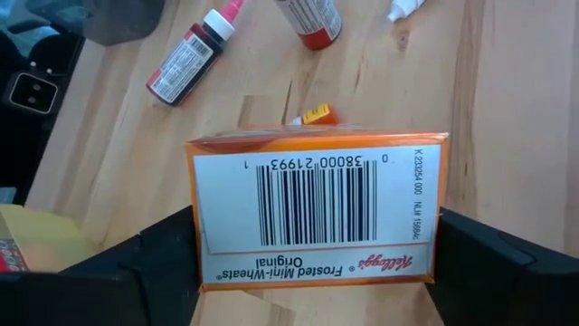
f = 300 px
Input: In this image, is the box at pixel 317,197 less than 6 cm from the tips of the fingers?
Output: yes
